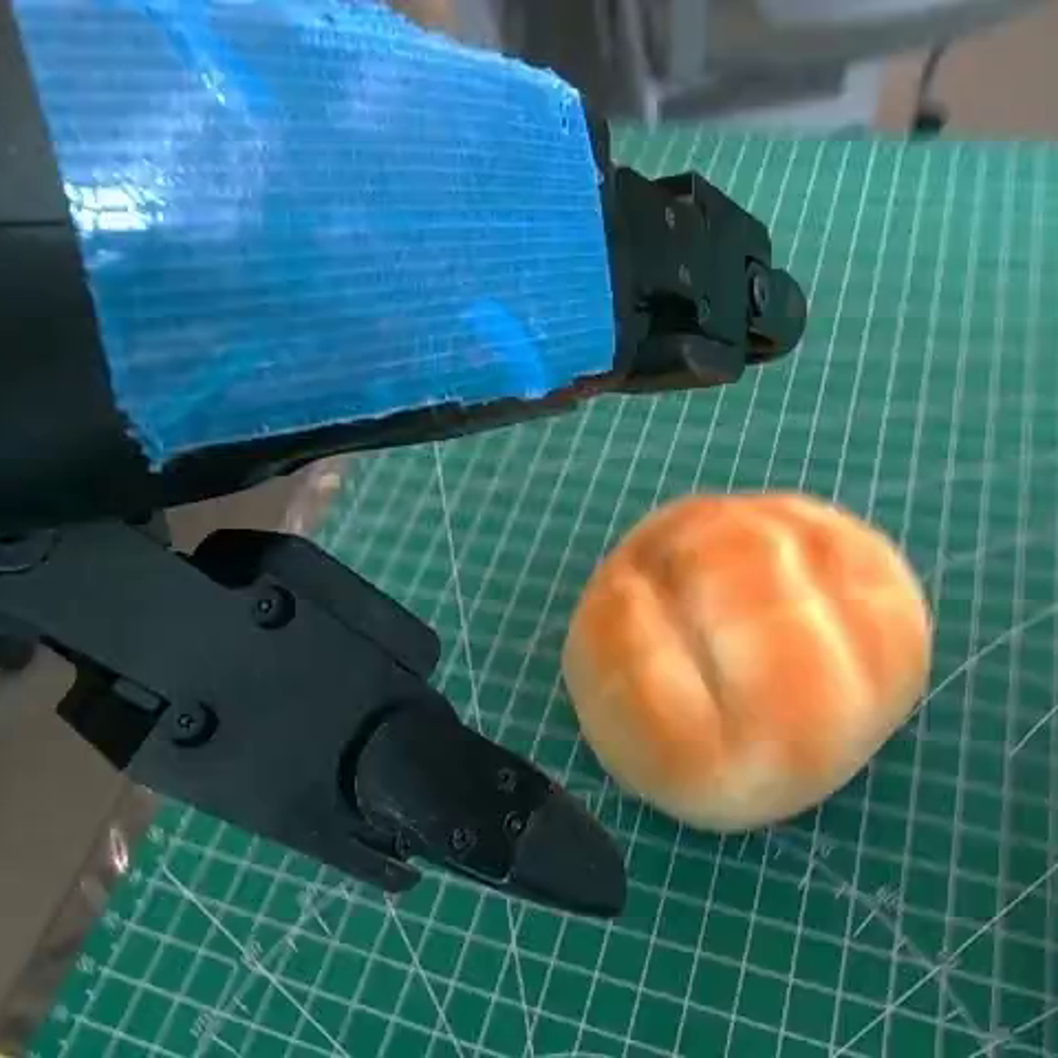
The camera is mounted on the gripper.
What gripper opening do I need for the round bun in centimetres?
About 6.9cm
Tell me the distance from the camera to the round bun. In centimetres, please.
About 16.6cm
